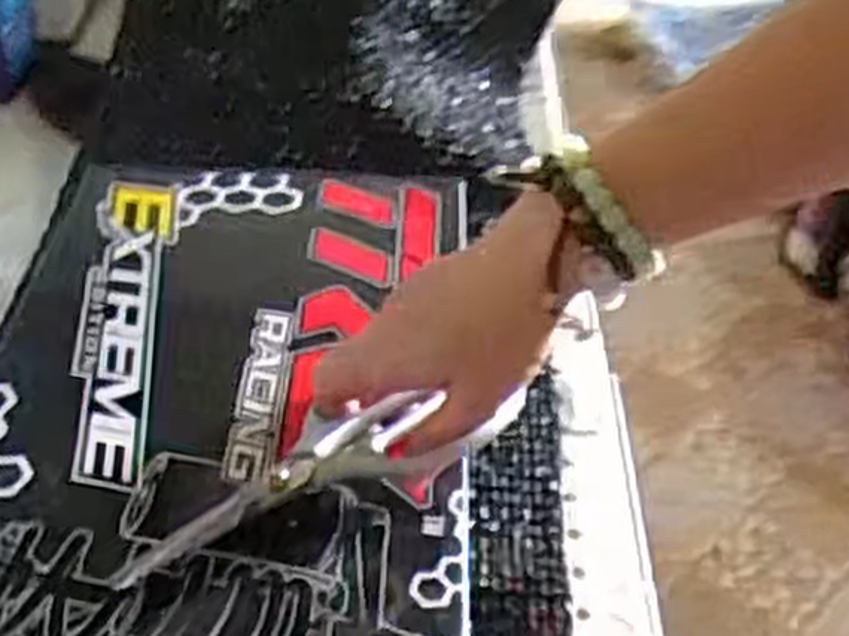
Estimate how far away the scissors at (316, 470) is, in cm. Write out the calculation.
Edges: (128, 563), (519, 413)
Real size across the view ≈ 18.2 cm
Size in the image = √((519 − 128)² + (563 − 413)²) = 419 px
Focal length ≈ 1150 px
Depth = focal length × real size ÷ size in the image = 1150 × 18.2 ÷ 419 = 50.0 cm
